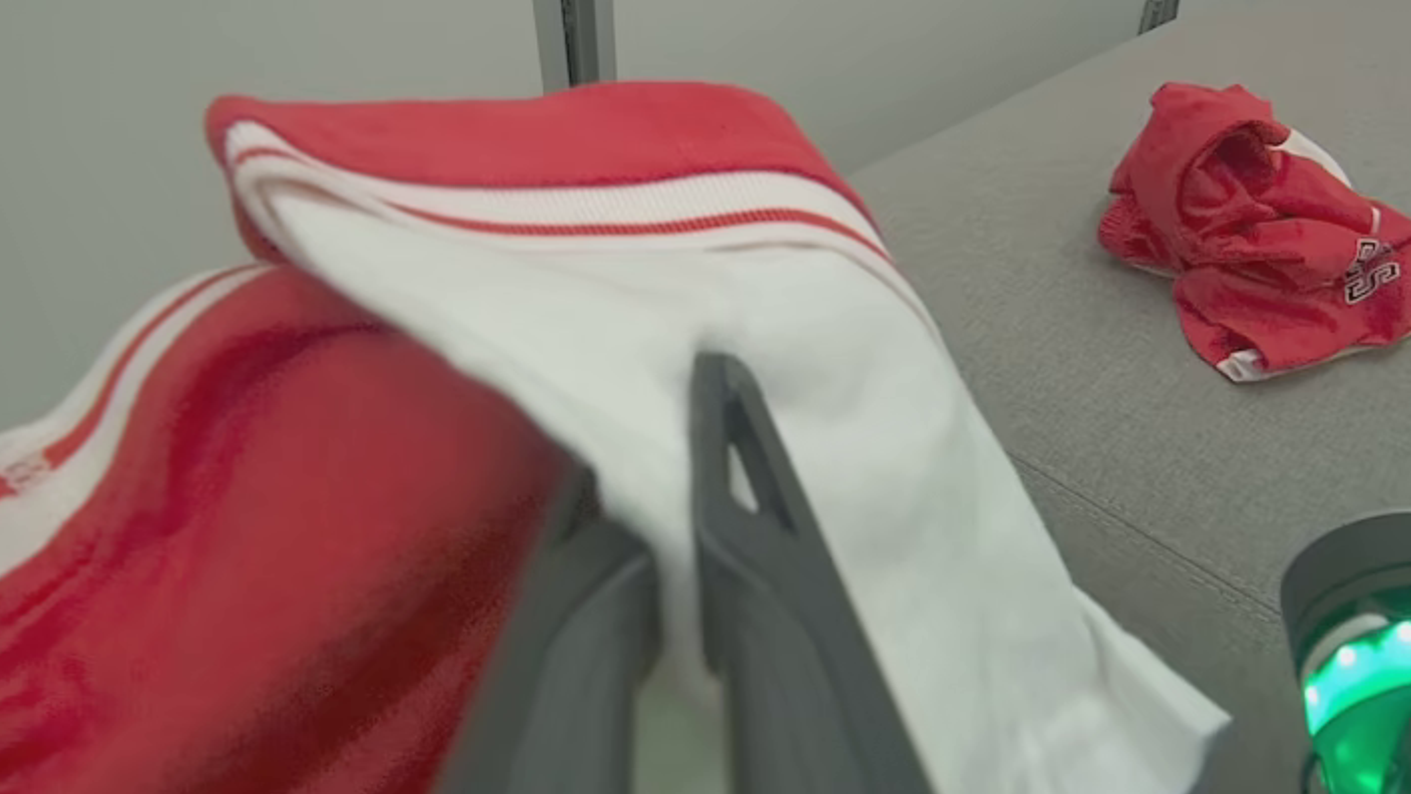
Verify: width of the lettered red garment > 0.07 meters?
yes
